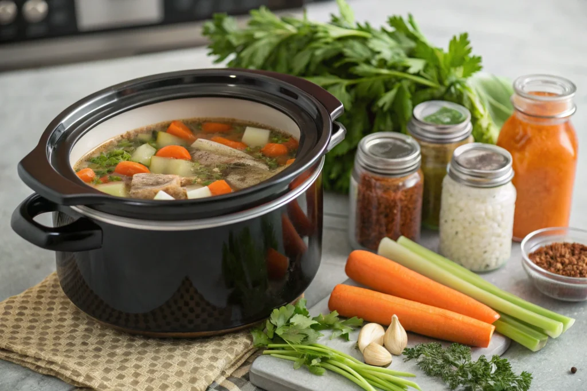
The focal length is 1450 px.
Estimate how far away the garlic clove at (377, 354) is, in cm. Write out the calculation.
Edge pixels: (362, 355), (391, 355)
Real size ≈ 2.8 cm
Size in the image = 391 − 362 = 29 px
Depth = focal length × real size ÷ size in the image = 1450 × 2.8 ÷ 29 = 140.0 cm
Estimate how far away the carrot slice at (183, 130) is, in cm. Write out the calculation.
Edge pixels: (168, 126), (196, 138)
Real size ≈ 3.2 cm
Size in the image = √((196 − 168)² + (138 − 126)²) = 30 px
Depth = focal length × real size ÷ size in the image = 1450 × 3.2 ÷ 30 = 154.7 cm
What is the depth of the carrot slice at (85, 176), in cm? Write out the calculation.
Edge pixels: (76, 174), (95, 174)
Real size ≈ 1.9 cm
Size in the image = 95 − 76 = 19 px
Depth = focal length × real size ÷ size in the image = 1450 × 1.9 ÷ 19 = 145.0 cm
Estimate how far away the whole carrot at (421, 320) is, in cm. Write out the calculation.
Edge pixels: (329, 296), (491, 336)
Real size ≈ 16.7 cm
Size in the image = √((491 − 329)² + (336 − 296)²) = 167 px
Depth = focal length × real size ÷ size in the image = 1450 × 16.7 ÷ 167 = 145.0 cm
